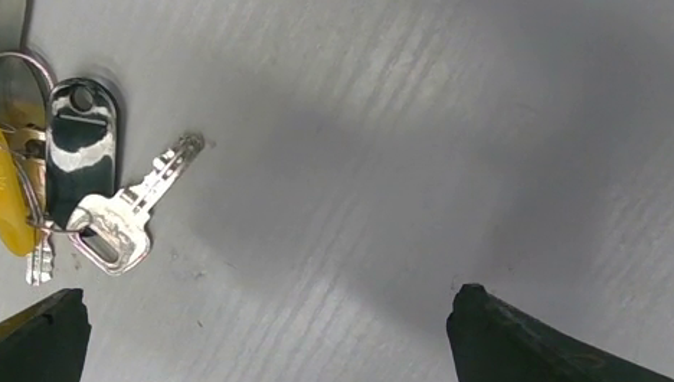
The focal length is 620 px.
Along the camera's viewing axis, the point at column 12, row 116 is 18.7 cm out.
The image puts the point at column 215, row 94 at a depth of 17.3 cm.
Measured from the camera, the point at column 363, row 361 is 18.0 cm away.
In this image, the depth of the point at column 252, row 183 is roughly 17.6 cm.
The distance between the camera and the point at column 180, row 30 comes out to 17.1 cm.
